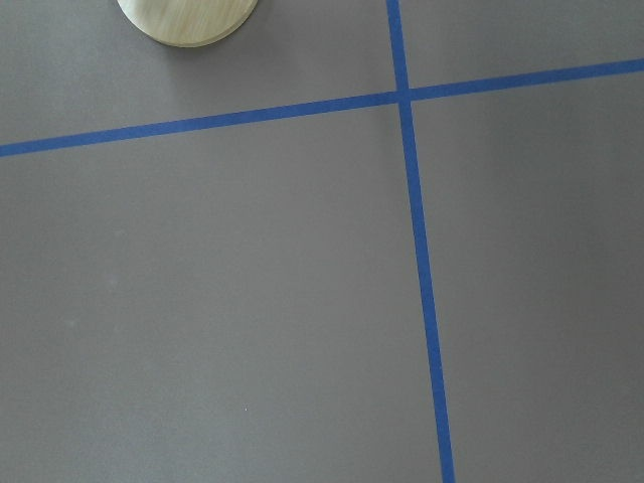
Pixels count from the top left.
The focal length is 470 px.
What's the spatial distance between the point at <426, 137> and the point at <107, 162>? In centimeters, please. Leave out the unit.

26.9

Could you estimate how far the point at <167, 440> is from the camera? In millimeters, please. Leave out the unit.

398

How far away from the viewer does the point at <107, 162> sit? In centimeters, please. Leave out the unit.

39.9

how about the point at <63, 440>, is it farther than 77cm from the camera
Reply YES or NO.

NO.

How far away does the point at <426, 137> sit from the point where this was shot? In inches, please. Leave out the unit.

15.0

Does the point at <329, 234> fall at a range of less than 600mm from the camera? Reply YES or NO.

YES.

